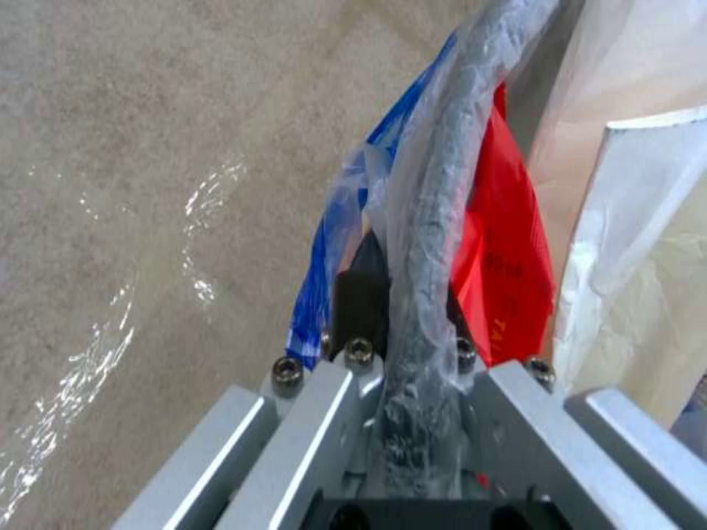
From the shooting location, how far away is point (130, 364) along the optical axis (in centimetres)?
41.1

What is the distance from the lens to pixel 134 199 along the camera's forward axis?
1.561 feet

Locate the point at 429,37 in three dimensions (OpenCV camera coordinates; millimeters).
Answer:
(175, -393, 835)

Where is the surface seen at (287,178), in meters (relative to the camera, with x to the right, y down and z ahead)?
(-0.105, -0.101, 0.570)

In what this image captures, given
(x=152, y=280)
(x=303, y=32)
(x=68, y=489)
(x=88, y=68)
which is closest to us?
(x=68, y=489)

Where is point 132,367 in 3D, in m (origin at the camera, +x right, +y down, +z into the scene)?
(-0.253, 0.089, 0.410)

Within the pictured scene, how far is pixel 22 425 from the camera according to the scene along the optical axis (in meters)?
0.360

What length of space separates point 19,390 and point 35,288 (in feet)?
0.281

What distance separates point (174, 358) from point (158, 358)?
1.7 centimetres

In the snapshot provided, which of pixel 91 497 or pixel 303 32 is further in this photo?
pixel 303 32

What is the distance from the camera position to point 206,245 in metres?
0.489

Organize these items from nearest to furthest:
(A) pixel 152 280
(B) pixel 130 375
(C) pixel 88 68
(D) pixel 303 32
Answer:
(B) pixel 130 375 < (A) pixel 152 280 < (C) pixel 88 68 < (D) pixel 303 32

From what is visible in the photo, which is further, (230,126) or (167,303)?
(230,126)

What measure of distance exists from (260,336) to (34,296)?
250 millimetres

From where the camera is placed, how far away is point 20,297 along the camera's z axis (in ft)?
1.297

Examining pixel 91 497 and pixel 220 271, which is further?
pixel 220 271

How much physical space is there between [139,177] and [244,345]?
227 mm

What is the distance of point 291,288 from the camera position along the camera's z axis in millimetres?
508

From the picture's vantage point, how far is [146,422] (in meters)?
0.398

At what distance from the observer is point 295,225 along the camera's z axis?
21.49 inches

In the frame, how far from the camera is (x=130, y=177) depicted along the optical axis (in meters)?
0.484

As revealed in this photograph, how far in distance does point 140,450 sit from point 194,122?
1.153ft

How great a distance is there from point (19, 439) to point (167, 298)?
16.8 centimetres
